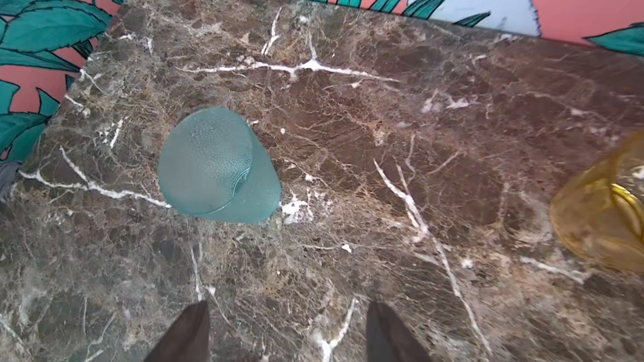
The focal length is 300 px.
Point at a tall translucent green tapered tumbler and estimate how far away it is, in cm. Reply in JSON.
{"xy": [218, 182], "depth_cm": 21.9}
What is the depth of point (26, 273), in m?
0.368
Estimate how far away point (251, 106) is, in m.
0.365
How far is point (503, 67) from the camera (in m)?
0.305
